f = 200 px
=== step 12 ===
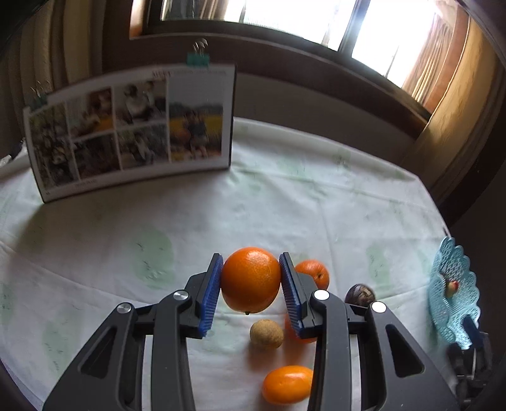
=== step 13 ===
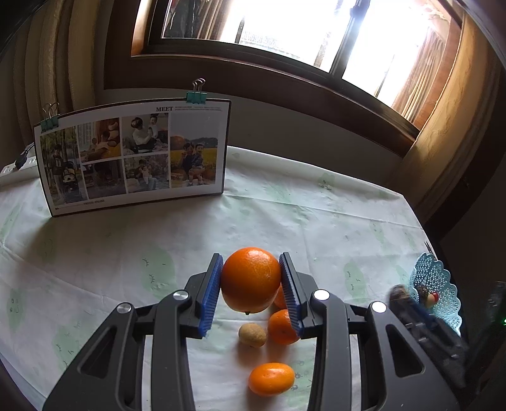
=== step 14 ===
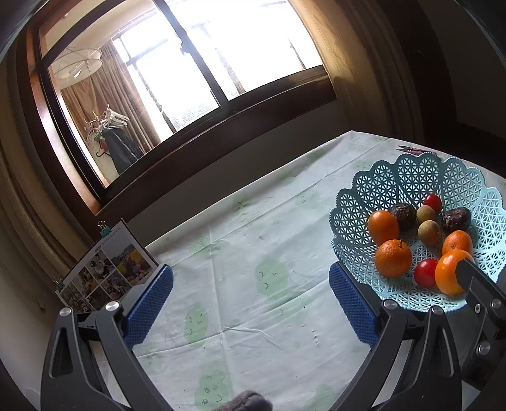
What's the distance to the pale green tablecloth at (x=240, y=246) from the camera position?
Approximately 319 mm.
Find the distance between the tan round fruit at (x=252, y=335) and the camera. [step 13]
It's about 159 mm away.
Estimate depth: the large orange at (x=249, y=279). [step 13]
Approximately 104 mm.
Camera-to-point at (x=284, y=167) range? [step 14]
Its depth is about 449 mm.
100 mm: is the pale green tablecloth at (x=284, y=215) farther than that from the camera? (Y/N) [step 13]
Y
